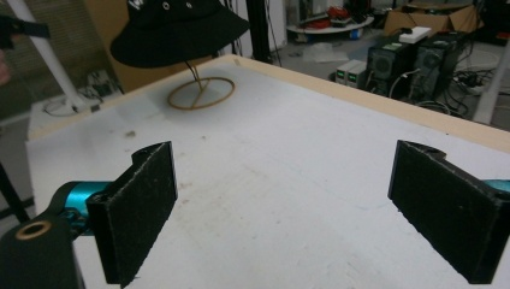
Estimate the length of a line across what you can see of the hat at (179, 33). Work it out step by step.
Actual span ~ 22.3 cm
Edges: (120, 33), (241, 33)
Span in the image = 241 - 120 = 121 px
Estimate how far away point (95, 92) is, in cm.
215.5
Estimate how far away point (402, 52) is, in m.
1.461
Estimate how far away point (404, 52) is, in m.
1.475
